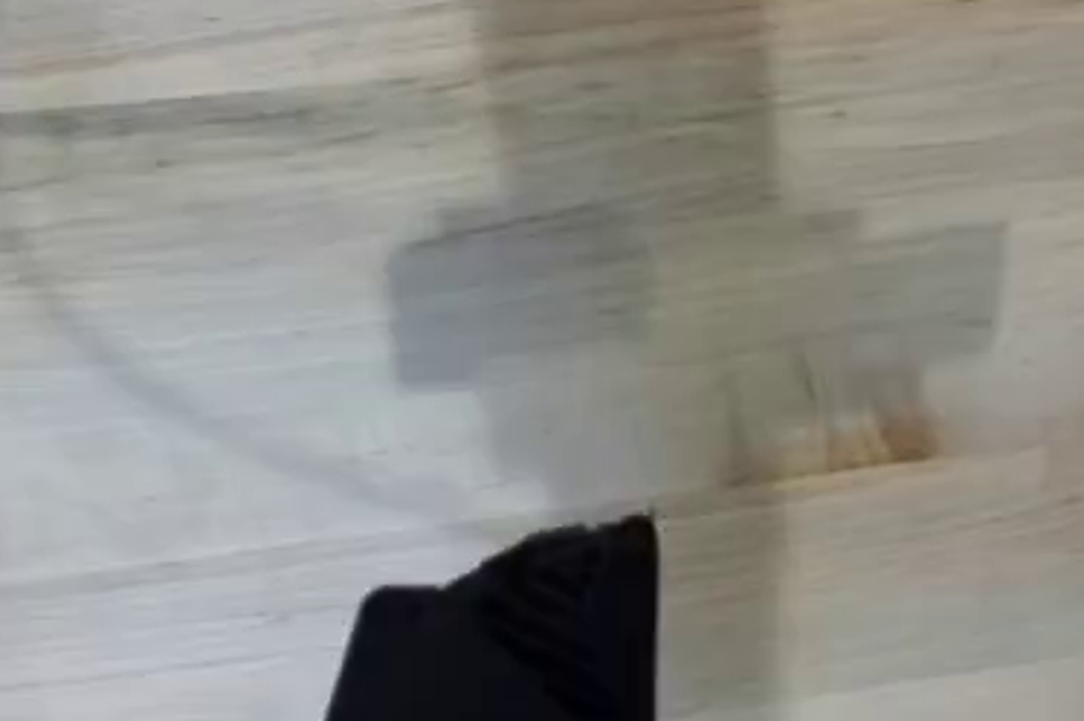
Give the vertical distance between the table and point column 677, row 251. 0.0 centimetres.
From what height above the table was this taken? 31.8 centimetres.
